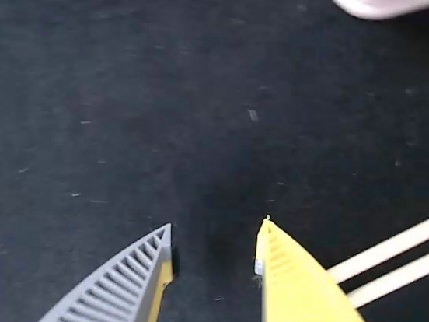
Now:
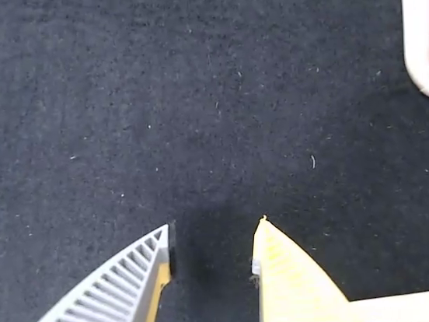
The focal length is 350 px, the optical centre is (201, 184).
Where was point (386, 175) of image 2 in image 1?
[328, 109]
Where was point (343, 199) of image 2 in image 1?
[289, 145]
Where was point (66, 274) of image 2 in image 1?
[46, 281]
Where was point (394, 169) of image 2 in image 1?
[335, 101]
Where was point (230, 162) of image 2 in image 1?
[171, 137]
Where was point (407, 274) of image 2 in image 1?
[371, 203]
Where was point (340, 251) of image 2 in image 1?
[298, 197]
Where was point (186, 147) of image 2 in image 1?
[125, 133]
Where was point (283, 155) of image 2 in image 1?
[220, 117]
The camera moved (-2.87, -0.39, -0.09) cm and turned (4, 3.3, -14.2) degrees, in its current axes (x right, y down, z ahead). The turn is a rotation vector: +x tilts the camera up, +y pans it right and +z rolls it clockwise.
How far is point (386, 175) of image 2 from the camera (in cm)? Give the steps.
In image 1: (328, 109)
Lens distortion: small
Without the rotation = (328, 109) rotated by (-4, -3.3, 14.2) degrees = (316, 165)
Disparity in x = 316 − 386 = -70 px
Pixels from centre = 316 − 201 = 115 px
Depth = (focal length × move right − pixels from centre × move ahead) ÷ disparity = (350 × (-2.87) − 115 × (-0.09)) ÷ (-70) = (-1004.5 − (-10.35)) ÷ (-70) = -994.15 ÷ (-70) = 14.2 cm
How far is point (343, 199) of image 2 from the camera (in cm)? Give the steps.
In image 1: (289, 145)
Lens distortion: small
Without the rotation = (289, 145) rotated by (-4, -3.3, 14.2) degrees = (272, 190)
Disparity in x = 272 − 343 = -71 px
Pixels from centre = 272 − 201 = 71 px
Depth = (focal length × move right − pixels from centre × move ahead) ÷ disparity = (350 × (-2.87) − 71 × (-0.09)) ÷ (-71) = (-1004.5 − (-6.39)) ÷ (-71) = -998.11 ÷ (-71) = 14.1 cm
